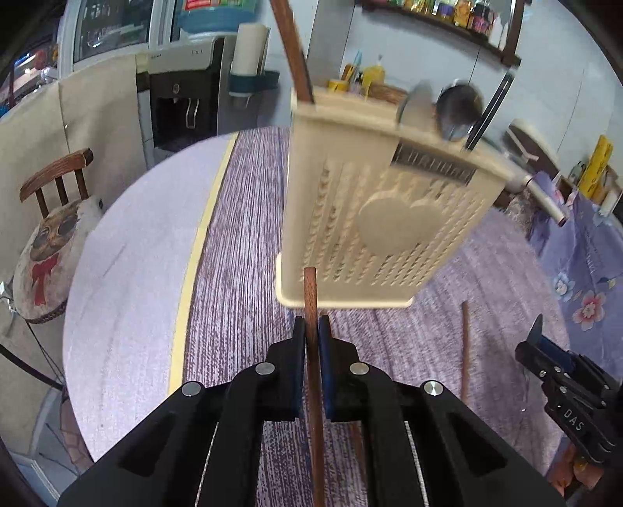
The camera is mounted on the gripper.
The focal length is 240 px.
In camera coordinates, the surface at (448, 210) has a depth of 12cm.
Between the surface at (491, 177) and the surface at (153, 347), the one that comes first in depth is the surface at (491, 177).
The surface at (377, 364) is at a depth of 17cm.
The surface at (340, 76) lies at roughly 85cm from the camera.
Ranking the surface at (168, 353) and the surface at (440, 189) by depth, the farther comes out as the surface at (168, 353).
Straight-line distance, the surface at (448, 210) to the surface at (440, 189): 2cm.
